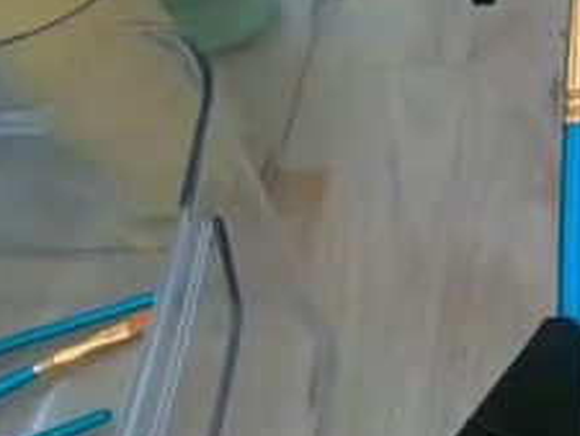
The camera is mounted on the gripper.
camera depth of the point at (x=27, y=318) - 31 cm
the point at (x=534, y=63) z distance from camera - 30 cm
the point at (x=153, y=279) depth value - 30 cm
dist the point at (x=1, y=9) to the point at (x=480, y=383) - 16 cm
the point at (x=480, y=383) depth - 24 cm
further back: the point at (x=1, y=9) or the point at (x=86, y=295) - the point at (x=86, y=295)
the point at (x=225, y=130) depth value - 31 cm
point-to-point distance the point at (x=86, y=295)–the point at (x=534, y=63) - 18 cm
